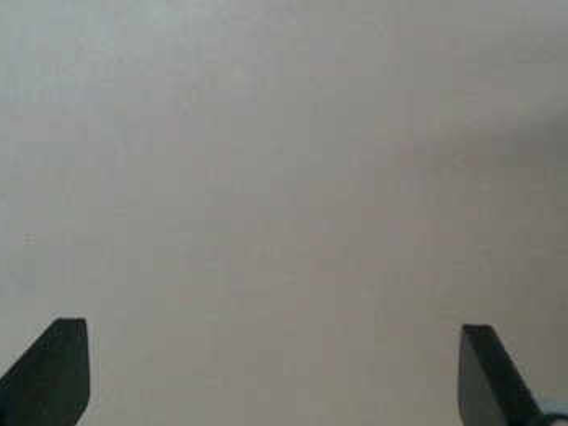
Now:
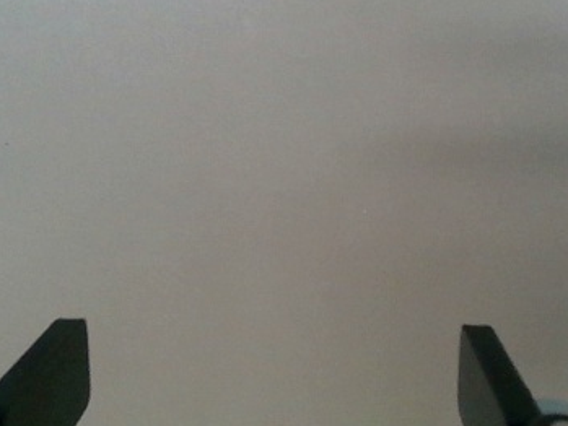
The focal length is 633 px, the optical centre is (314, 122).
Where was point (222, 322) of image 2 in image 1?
[269, 379]
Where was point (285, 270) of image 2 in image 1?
[323, 314]
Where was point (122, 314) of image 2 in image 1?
[169, 388]
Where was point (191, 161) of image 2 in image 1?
[207, 220]
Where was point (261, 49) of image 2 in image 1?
[255, 95]
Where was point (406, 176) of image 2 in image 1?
[426, 195]
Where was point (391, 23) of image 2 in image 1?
[379, 43]
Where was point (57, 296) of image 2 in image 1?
[101, 380]
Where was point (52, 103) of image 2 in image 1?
[63, 186]
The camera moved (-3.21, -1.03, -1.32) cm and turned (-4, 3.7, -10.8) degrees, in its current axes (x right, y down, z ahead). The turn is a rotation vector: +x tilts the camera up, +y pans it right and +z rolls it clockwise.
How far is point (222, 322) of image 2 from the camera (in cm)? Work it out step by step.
Same point in image 1: (269, 379)
Lens distortion: small
Corrected for the turn = (269, 379) rotated by (4, -3.7, 10.8) degrees = (187, 315)
Disparity in x = 187 − 222 = -35 px
Pixels from centre = 187 − 314 = -127 px
Depth = (focal length × move right − pixels from centre × move ahead) ÷ disparity = (633 × (-3.21) − (-127) × (-1.32)) ÷ (-35) = (-2031.93 − 167.64) ÷ (-35) = -2199.57 ÷ (-35) = 62.8 cm
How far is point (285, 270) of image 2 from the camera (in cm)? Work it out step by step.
Same point in image 1: (323, 314)
Lens distortion: small
Corrected for the turn = (323, 314) rotated by (4, -3.7, 10.8) degrees = (251, 262)
Disparity in x = 251 − 285 = -34 px
Pixels from centre = 251 − 314 = -63 px
Depth = (focal length × move right − pixels from centre × move ahead) ÷ disparity = (633 × (-3.21) − (-63) × (-1.32)) ÷ (-34) = (-2031.93 − 83.16) ÷ (-34) = -2115.09 ÷ (-34) = 62.2 cm
